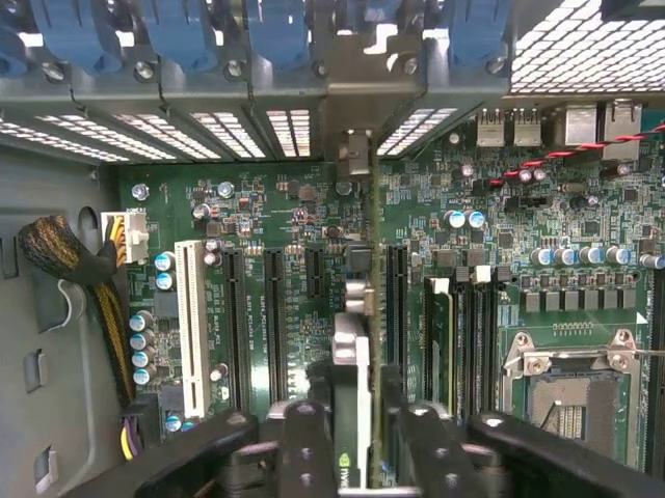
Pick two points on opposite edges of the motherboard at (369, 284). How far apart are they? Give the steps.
Physical size ≈ 27.4 cm
Edge pixels: (127, 268), (651, 303)
Size in pixels = sqrt((651 - 127)^2 + (303 - 268)^2) = 525 px
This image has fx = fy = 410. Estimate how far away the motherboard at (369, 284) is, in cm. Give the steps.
Distance = focal length * physical size / size in pixels = 410 * 27.4 / 525 = 21.4 cm
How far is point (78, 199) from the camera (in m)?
0.176
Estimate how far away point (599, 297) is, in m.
0.212
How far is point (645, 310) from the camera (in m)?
0.217
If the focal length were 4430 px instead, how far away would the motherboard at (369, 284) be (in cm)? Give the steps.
Distance = focal length * physical size / size in pixels = 4430 * 27.4 / 525 = 231.2 cm
